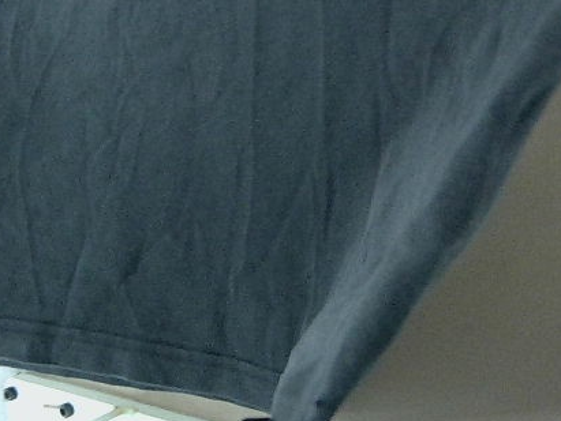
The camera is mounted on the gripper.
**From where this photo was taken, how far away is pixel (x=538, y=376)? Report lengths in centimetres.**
24.6 cm.

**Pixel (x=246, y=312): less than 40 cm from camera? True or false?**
True.

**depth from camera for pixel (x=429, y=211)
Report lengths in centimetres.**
19.8 cm.

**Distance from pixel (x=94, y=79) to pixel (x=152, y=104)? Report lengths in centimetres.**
3.4 cm.

